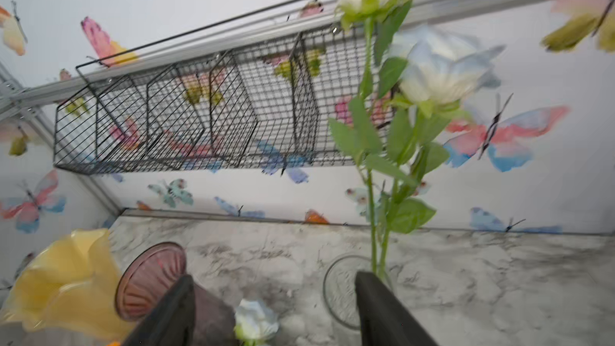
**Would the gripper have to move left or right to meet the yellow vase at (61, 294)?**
Left!

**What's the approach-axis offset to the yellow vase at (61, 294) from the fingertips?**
It's 15.8 centimetres.

